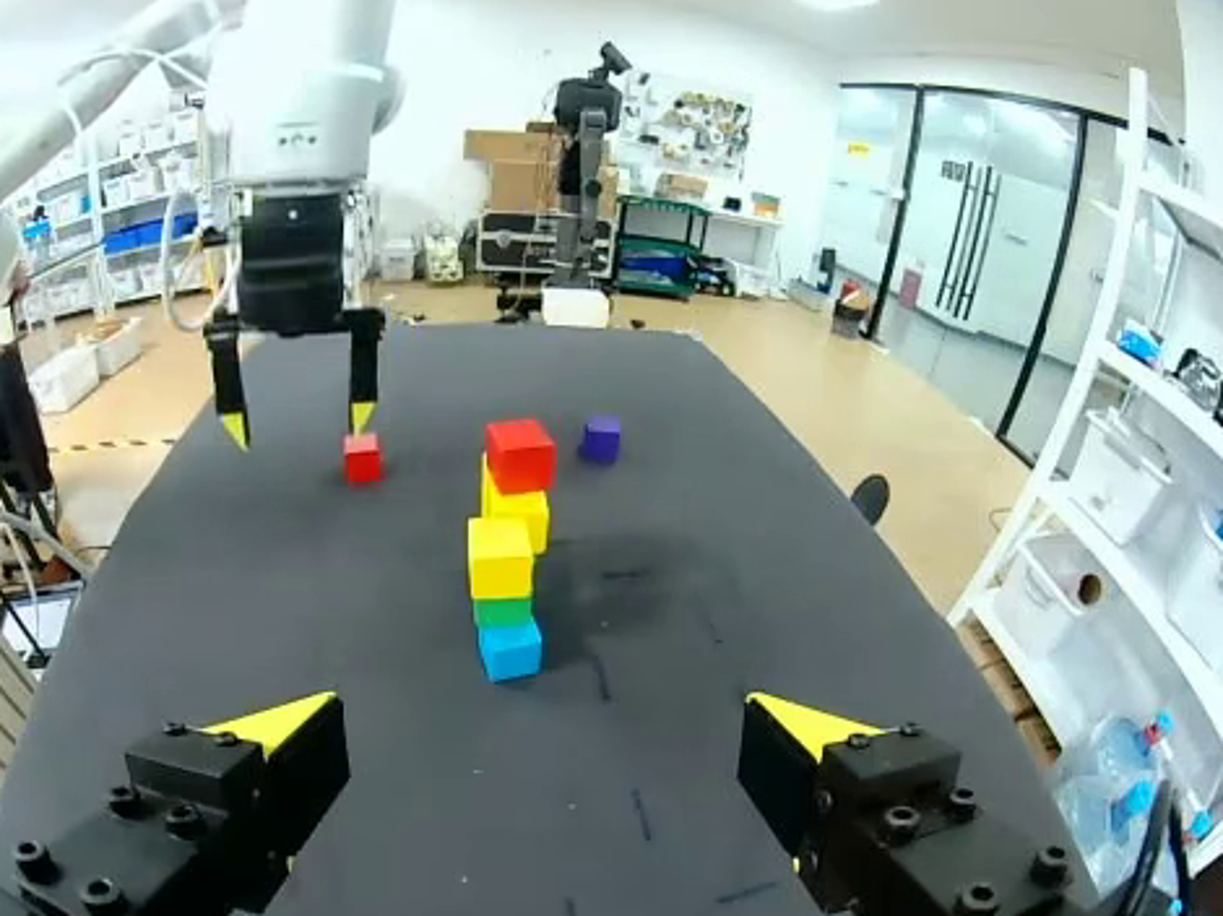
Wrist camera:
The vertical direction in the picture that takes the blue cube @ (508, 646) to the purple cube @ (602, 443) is up.
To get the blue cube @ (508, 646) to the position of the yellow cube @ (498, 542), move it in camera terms 2 mm left, 58 mm up and 22 mm back.
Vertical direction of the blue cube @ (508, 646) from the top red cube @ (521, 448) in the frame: down
